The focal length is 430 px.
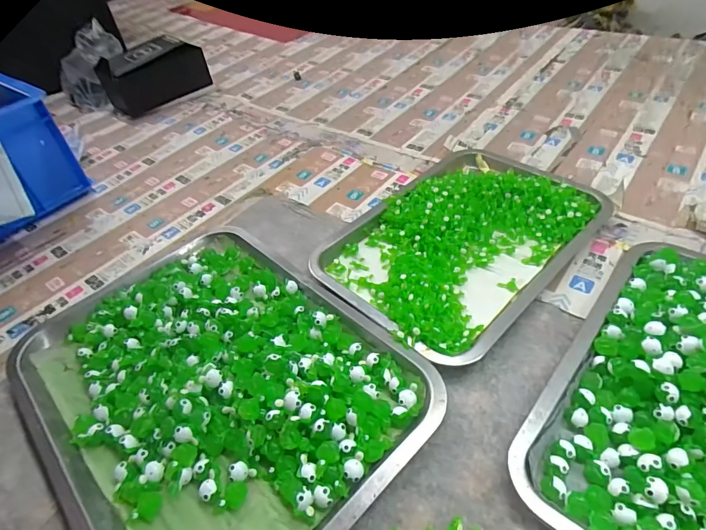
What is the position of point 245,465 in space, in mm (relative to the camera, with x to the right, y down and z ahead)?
(-80, 150, 318)

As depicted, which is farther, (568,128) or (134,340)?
(568,128)

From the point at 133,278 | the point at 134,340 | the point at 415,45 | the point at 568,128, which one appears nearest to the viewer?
the point at 134,340

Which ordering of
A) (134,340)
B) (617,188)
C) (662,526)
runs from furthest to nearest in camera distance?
1. (617,188)
2. (134,340)
3. (662,526)

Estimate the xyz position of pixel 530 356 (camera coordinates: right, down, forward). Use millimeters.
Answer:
(153, 79, 368)

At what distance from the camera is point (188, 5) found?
132.2cm

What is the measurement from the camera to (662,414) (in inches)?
11.99

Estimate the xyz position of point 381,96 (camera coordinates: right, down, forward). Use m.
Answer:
(0.052, -0.307, 0.775)

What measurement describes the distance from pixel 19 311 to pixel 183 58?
1.913 feet

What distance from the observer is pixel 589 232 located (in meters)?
0.459

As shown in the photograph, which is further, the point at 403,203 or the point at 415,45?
the point at 415,45

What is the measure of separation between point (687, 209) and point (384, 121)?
431 mm

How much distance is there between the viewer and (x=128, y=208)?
1.966 feet

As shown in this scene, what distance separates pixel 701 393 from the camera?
1.006 feet

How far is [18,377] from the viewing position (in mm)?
387

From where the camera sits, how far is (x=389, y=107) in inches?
28.79

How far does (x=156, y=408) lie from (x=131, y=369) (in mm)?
59

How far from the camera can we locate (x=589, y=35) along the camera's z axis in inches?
33.53

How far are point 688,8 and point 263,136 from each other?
5.371 ft

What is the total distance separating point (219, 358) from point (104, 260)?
0.834 feet

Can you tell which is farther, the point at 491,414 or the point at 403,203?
the point at 403,203

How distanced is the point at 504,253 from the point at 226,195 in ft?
1.241

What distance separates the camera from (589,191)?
0.490m
